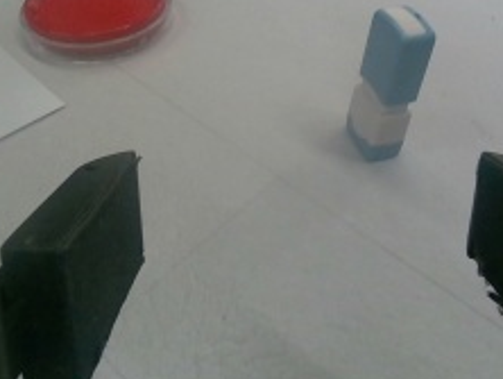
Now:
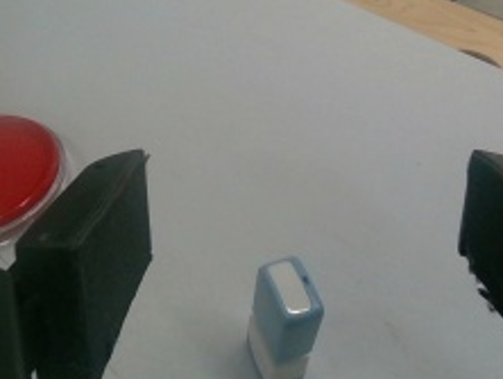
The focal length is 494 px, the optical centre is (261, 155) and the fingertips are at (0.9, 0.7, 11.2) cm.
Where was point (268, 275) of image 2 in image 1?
[385, 14]
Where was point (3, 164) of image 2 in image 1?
out of view
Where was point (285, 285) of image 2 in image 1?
[401, 18]
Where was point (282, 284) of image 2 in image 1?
[398, 17]
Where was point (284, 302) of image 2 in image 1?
[401, 26]
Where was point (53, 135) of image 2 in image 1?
out of view
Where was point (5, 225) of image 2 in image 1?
[119, 38]
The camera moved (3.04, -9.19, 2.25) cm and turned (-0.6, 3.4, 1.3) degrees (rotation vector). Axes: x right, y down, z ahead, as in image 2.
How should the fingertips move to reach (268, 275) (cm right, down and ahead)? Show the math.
Match in image 1: (385, 14)
Lens distortion: small
Corrected for the turn = (385, 14) rotated by (0.6, -3.4, -1.3) degrees = (351, 8)
Parallax in y = 8 - 275 = -267 px
Pixels from centre = 8 - 155 = -147 px
Depth = (focal length * move down - pixels from centre * move ahead) / parallax = (494 * (-9.19) - (-147) * 2.25) / (-267) = (-4539.86 - (-330.75)) / (-267) = -4209.11 / (-267) = 15.8 cm
Right of the camera = (x - centre x) * depth / focal length = (268 - 261) * 15.8 / 494 = 0.2 cm
Down from the camera = (y - centre y) * depth / focal length = (275 - 155) * 15.8 / 494 = 3.8 cm
From the fingertips = (right, down, depth) - fingertips = (0.2, 3.8, 15.8) - (0.9, 0.7, 11.2) = (-0.7, 3.1, 4.6) cm
Between the fingers? no
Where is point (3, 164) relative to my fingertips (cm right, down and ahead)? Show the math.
Match in image 1: out of view, so can't triangulate
Depth: about 24.3 cm
Right of the camera = (x - centre x) * depth / focal length = (3 - 261) * 24.3 / 494 = -12.7 cm
Down from the camera = (y - centre y) * depth / focal length = (164 - 155) * 24.3 / 494 = 0.4 cm
From the fingertips = (right, down, depth) - fingertips = (-12.7, 0.4, 24.3) - (0.9, 0.7, 11.2) = (-13.6, -0.3, 13.1) cm
Between the fingers? no
